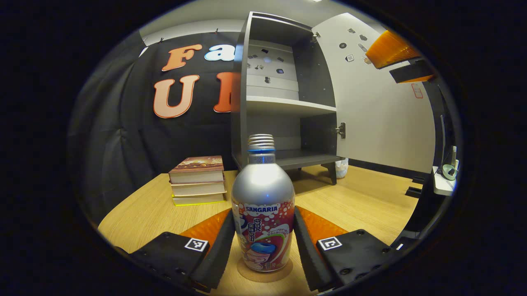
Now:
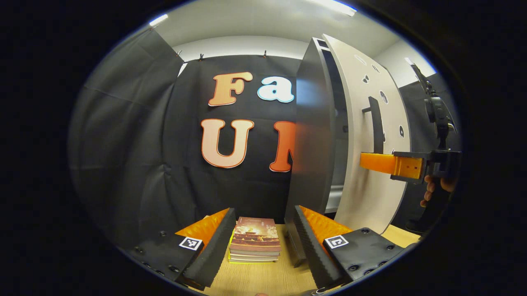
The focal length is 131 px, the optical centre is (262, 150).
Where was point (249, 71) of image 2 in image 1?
[200, 43]
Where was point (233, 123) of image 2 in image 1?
[181, 79]
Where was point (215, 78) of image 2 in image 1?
[170, 52]
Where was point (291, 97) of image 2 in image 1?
[233, 56]
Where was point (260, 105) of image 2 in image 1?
[205, 64]
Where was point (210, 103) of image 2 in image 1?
[163, 69]
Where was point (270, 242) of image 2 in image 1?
[213, 166]
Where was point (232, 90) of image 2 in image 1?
[183, 58]
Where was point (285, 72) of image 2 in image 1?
[230, 41]
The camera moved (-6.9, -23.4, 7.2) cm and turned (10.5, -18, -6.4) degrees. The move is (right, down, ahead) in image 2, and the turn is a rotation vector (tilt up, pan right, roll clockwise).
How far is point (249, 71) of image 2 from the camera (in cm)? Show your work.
In image 1: (200, 43)
Lens distortion: too large to triangulate
Depth ≈ 77.4 cm
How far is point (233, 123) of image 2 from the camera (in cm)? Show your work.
In image 1: (181, 79)
Lens distortion: too large to triangulate
Depth ≈ 73.2 cm
